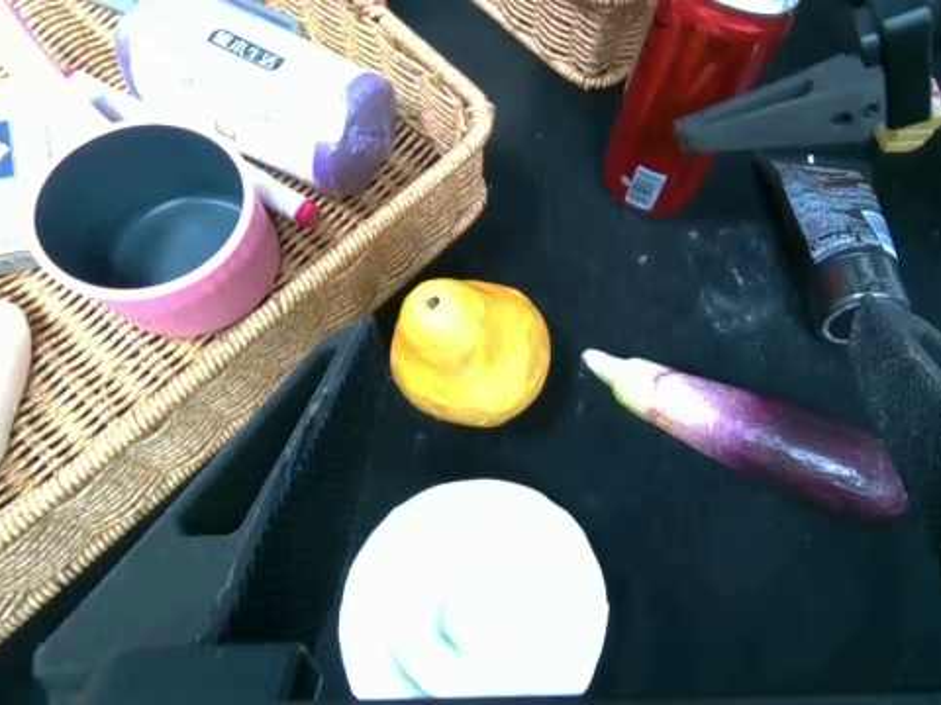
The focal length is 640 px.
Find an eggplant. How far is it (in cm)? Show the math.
Position in the image: (794, 449)
Edge pixels: (731, 468), (758, 394)
Span in pixels = √((758 − 731)² + (468 − 394)²) = 79 px
Real span ≈ 3.8 cm
Distance from the camera = focal length × real span / span in pixels = 640 × 3.8 / 79 = 30.8 cm
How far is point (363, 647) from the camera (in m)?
0.243
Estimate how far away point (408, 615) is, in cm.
25.3
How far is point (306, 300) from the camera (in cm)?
26.5
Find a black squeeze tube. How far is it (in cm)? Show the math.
Position in the image: (828, 212)
Edge pixels: (789, 252), (884, 223)
Span in pixels = √((884 − 789)² + (252 − 223)²) = 99 px
Real span ≈ 5.3 cm
Distance from the camera = focal length × real span / span in pixels = 640 × 5.3 / 99 = 34.3 cm
